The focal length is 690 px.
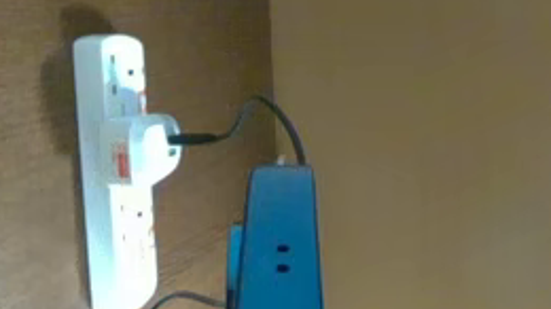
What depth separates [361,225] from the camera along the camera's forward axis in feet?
2.809

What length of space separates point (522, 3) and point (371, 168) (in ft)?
0.839

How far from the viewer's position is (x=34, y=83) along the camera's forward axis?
445 millimetres

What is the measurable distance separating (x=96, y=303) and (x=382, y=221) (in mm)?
423

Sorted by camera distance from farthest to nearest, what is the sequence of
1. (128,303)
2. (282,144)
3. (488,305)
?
(282,144) > (488,305) > (128,303)

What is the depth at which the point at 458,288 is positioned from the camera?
82.3cm

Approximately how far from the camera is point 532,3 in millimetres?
739

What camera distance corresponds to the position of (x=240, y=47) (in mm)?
766

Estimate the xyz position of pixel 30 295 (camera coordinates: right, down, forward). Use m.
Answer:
(-0.158, 0.091, 0.448)

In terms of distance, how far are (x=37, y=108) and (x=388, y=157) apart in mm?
481

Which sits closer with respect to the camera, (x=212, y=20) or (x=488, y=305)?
(x=212, y=20)

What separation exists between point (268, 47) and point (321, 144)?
5.40 inches

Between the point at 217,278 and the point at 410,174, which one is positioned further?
the point at 410,174

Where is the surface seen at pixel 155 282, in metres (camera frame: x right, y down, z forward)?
(-0.094, 0.101, 0.549)

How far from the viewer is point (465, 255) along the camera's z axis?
814mm

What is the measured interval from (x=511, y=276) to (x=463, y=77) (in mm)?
237

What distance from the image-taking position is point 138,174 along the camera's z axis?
47.2 cm

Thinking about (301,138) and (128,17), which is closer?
(128,17)

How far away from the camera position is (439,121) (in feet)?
2.618

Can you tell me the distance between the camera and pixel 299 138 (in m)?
0.866

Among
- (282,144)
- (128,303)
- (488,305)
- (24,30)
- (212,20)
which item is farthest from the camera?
(282,144)

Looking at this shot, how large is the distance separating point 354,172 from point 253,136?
138 mm

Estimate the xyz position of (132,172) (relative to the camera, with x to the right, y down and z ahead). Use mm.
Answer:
(-96, 12, 466)
